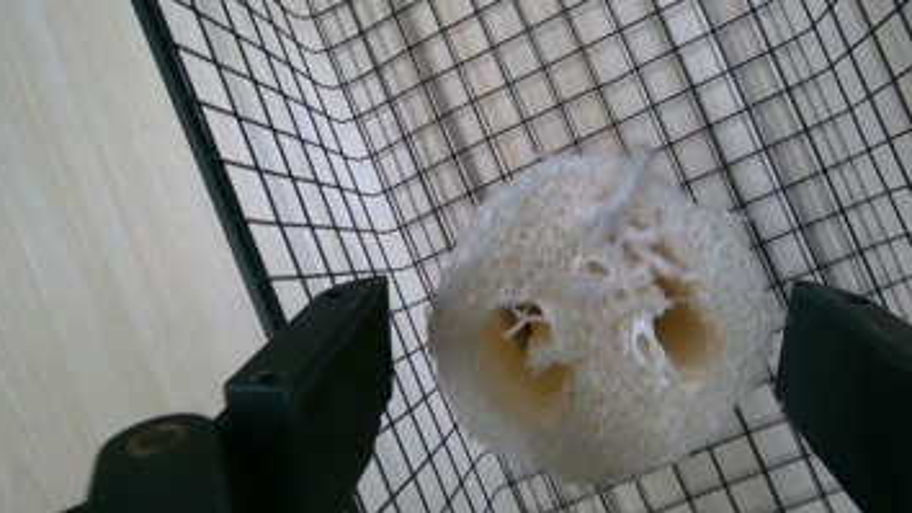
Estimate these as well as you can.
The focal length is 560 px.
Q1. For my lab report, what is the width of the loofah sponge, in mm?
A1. 57

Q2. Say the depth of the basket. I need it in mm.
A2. 167

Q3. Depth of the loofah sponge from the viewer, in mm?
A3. 100

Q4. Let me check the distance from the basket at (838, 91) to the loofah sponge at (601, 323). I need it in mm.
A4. 122

